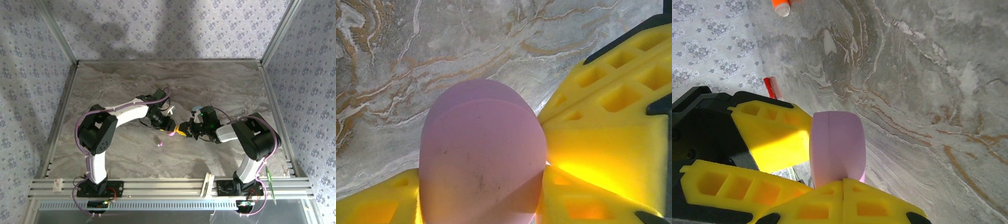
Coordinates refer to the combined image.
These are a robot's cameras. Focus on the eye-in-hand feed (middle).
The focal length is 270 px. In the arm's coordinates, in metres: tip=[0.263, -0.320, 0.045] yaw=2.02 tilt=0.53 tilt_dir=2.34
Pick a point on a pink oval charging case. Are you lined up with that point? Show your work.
Pink oval charging case: pixel (483, 159)
Where the gripper would land: (477, 185)
Offset right in the image ≈ -0.004 m
Offset up in the image ≈ 0.016 m
Image right, in the arm's axes = (cos(yaw), sin(yaw)) = (cos(2.02), sin(2.02)) = (-0.434, 0.901)
Image up, in the arm's axes = (-sin(yaw), cos(yaw)) = (-0.901, -0.434)
Move = offset right * image right + offset up * image up = -0.004 * (-0.434, 0.901) + 0.016 * (-0.901, -0.434) = (-0.013, -0.011) m
Target = tip + move = (0.263, -0.320) + (-0.013, -0.011) = (0.250, -0.331) m
Length of the move = sqrt((-0.013)^2 + (-0.011)^2) = 0.017 m
Lined up (within 0.02 m)? 0.017 < 0.02, so yes
